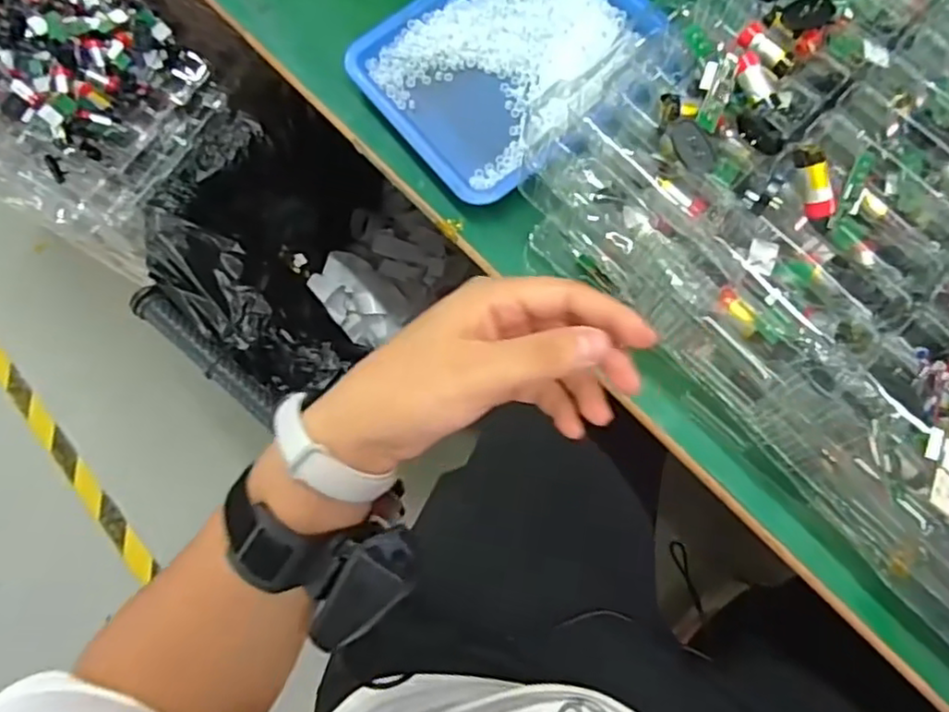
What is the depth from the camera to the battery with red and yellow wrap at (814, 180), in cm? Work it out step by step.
Edge pixels: (807, 146), (823, 223)
Actual size across the view ≈ 4.1 cm
Size in pixels = sqrt((823 - 807)^2 + (223 - 146)^2) = 79 px
Focal length ≈ 640 px
Depth = focal length * actual size / size in pixels = 640 * 4.1 / 79 = 33.2 cm
